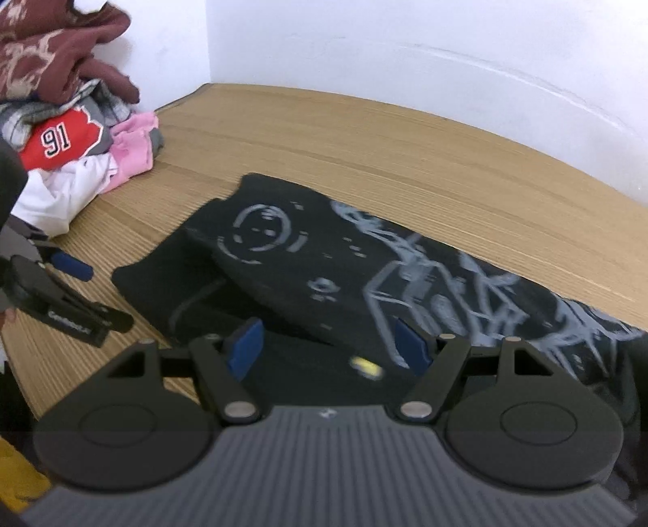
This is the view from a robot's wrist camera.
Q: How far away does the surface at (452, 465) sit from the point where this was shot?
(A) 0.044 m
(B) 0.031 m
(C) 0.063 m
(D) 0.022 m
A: A
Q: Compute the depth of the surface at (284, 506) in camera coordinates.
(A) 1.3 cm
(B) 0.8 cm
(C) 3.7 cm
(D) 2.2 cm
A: C
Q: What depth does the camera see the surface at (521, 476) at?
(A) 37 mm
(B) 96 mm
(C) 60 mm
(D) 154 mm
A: A
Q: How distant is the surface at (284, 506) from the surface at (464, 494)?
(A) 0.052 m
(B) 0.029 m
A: B
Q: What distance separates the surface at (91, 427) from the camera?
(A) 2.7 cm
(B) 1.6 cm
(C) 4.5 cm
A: C
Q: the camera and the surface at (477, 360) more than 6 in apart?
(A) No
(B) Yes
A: A
